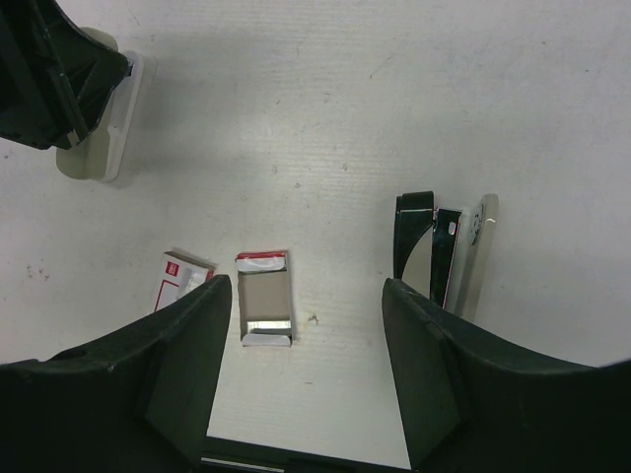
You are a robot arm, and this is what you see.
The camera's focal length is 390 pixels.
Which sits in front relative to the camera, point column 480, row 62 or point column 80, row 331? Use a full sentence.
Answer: Between point column 480, row 62 and point column 80, row 331, the lens is nearest to point column 480, row 62.
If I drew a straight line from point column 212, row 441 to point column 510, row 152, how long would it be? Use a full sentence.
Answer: The Euclidean distance from point column 212, row 441 to point column 510, row 152 measures 31.7 cm.
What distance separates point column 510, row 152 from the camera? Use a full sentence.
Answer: In camera coordinates, point column 510, row 152 has a depth of 26.9 cm.
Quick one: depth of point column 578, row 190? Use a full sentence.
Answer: Point column 578, row 190 appears at a camera distance of 26.4 cm.
